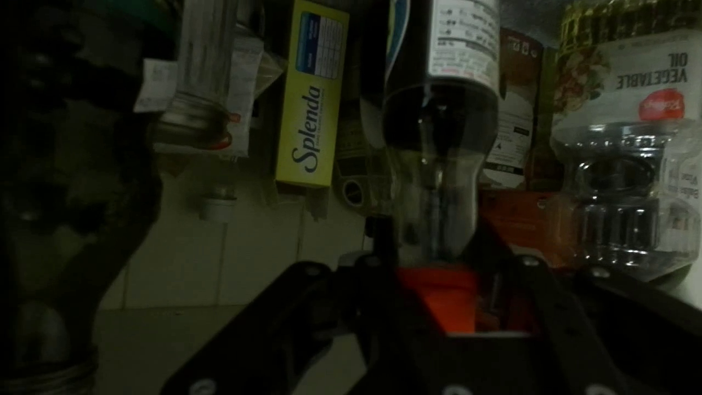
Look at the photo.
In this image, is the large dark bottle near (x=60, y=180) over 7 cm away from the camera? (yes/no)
Yes
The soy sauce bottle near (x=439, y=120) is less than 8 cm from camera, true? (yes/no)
No
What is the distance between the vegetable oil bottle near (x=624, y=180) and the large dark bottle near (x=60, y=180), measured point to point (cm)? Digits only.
29.0
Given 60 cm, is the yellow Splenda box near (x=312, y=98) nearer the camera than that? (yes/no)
Yes
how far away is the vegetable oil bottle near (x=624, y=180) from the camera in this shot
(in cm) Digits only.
25.5
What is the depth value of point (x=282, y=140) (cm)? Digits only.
31.2
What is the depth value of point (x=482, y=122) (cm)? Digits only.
14.6
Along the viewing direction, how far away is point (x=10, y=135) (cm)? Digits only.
10.1
